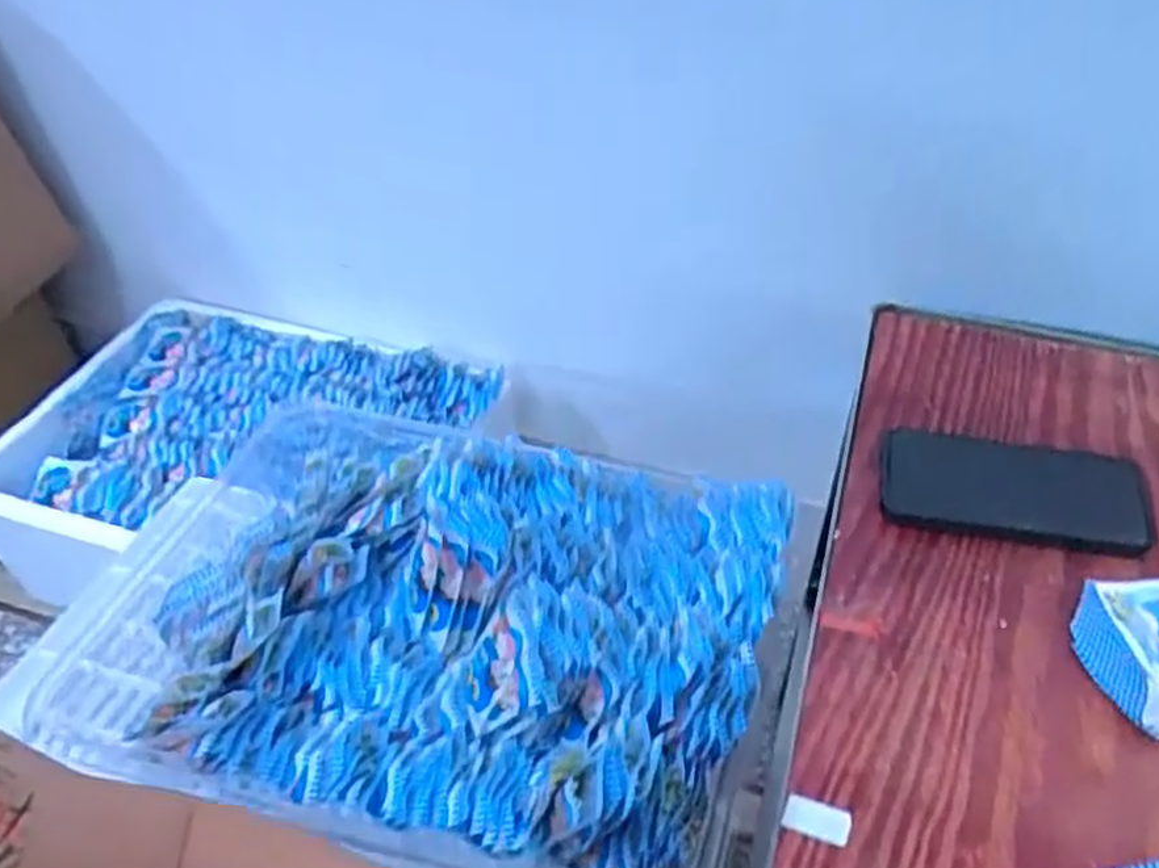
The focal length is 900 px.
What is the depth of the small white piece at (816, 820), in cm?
44.4
